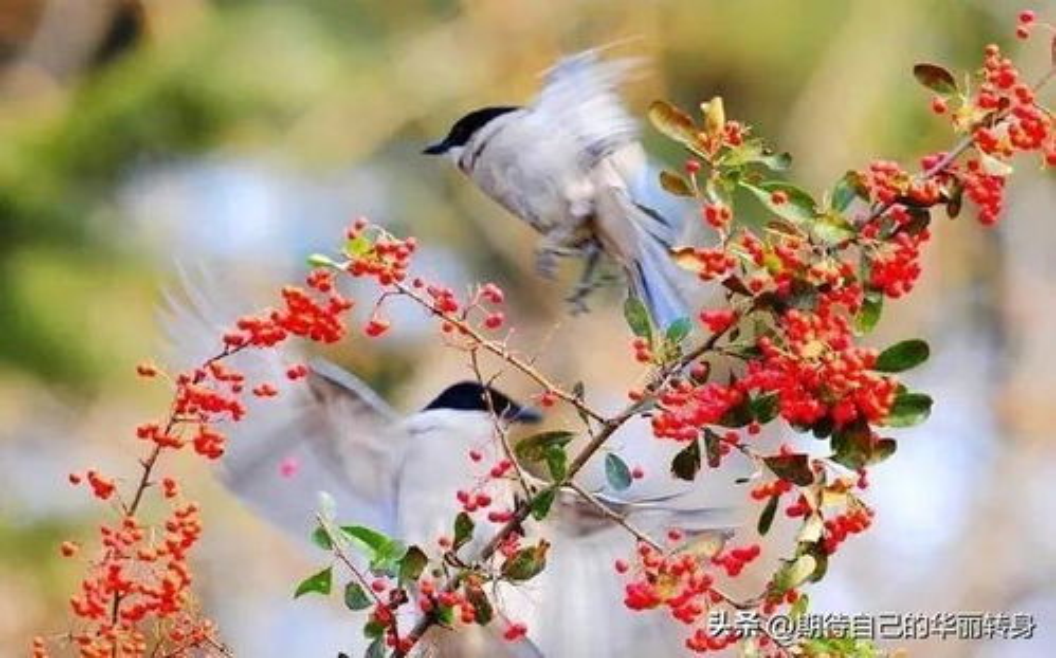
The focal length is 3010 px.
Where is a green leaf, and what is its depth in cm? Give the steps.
Position in the image: (790, 206)
Opposite edges: (741, 183), (815, 214)
Size in the image = √((815 - 741)² + (214 - 183)²) = 80 px
True size ≈ 3.5 cm
Distance = focal length × true size / size in the image = 3010 × 3.5 / 80 = 131.7 cm
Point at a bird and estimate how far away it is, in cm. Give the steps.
Position in the image: (576, 178)
Opposite edges: (519, 106), (684, 316)
Size in the image = √((684 - 519)² + (316 - 106)²) = 267 px
True size ≈ 15.5 cm
Distance = focal length × true size / size in the image = 3010 × 15.5 / 267 = 174.7 cm
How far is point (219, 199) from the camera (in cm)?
181.6
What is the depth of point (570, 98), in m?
1.748
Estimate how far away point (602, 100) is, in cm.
175.5
